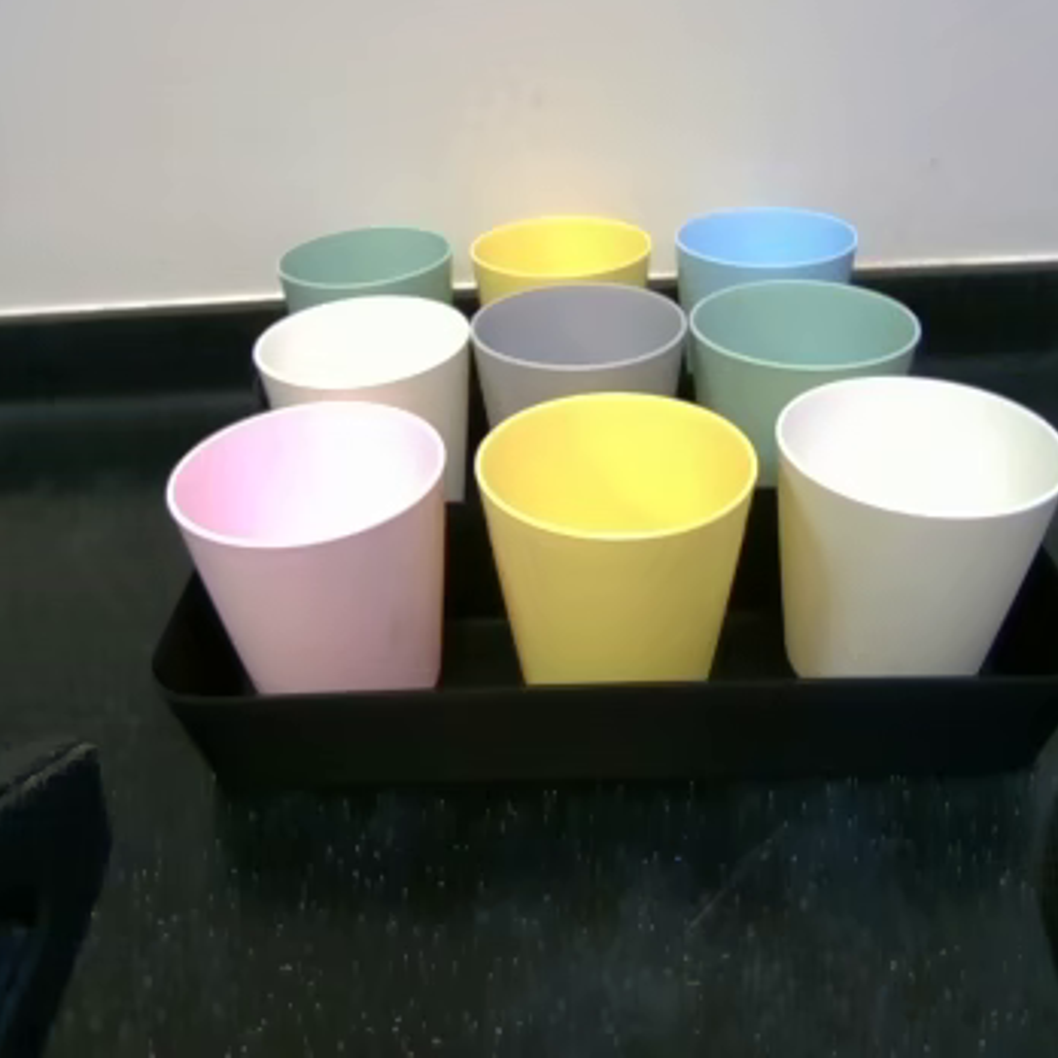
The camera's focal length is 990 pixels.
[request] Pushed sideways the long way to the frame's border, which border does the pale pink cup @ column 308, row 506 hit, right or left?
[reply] right
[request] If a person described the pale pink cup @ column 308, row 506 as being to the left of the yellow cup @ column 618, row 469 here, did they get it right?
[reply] yes
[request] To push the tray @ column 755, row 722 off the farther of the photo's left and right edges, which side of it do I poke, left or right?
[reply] right
